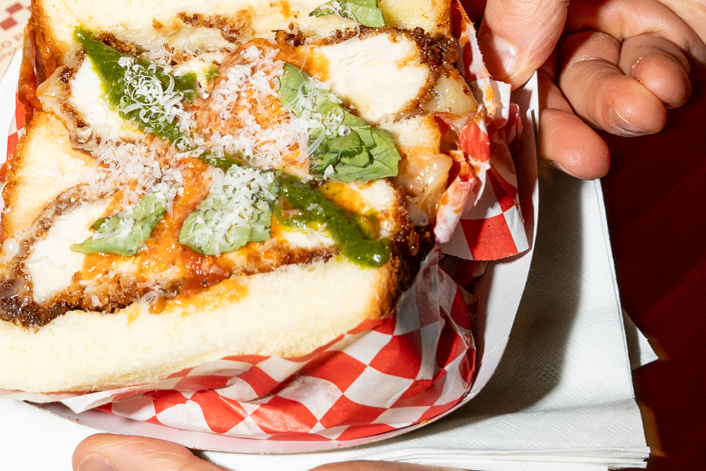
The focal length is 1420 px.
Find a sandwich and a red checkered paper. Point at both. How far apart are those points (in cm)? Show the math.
Sandwich: pixel (215, 169), depth ≈ 33.7 cm
Red checkered paper: pixel (372, 351), depth ≈ 31.3 cm
Gap in the image plane ≈ 5.3 cm
Depth gap = 33.7 - 31.3 = 2.4 cm
Distance = √(gap in the image plane² + depth gap²) = √(5.3² + 2.4²) = 5.8 cm
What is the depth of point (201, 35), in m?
0.37
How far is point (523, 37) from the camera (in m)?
0.36
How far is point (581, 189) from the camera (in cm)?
37.9
